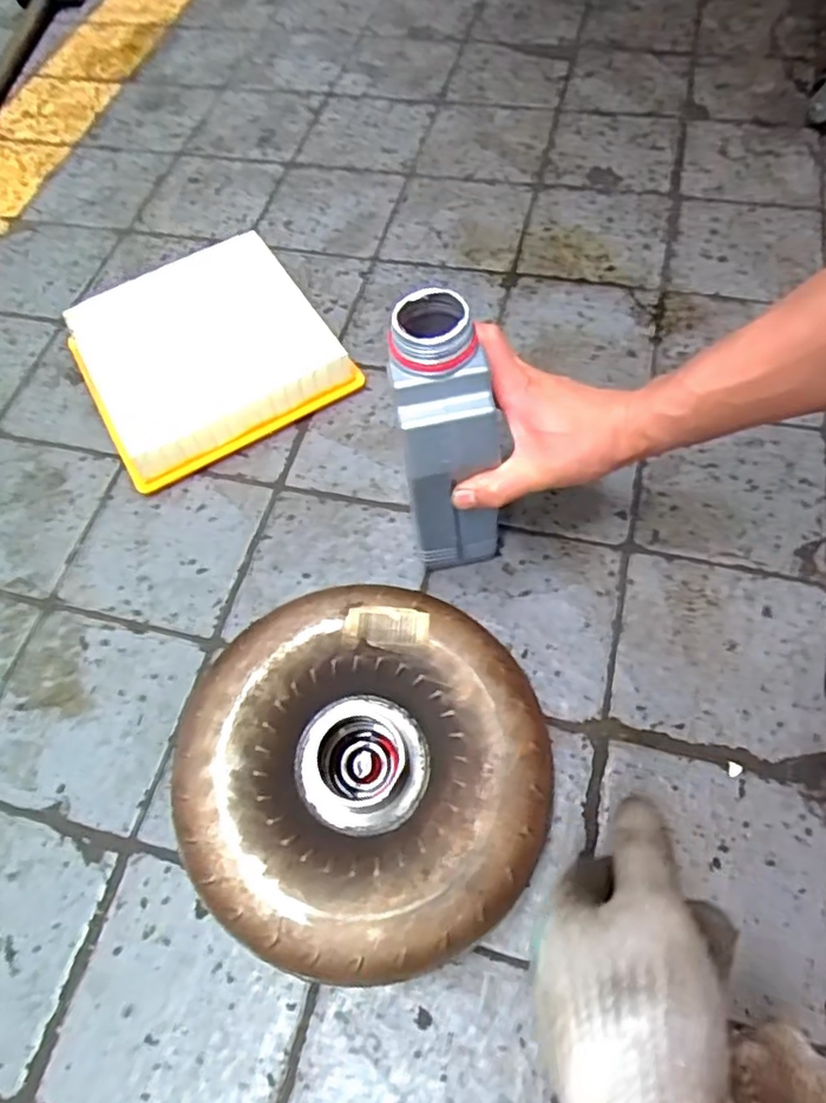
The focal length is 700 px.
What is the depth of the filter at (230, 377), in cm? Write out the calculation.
Edges: (101, 419), (317, 311)
Physical size: about 23.5 cm
Size in the image = sqrt((317 - 101)^2 + (419 - 311)^2) = 241 px
Depth = focal length * physical size / size in the image = 700 * 23.5 / 241 = 68.3 cm
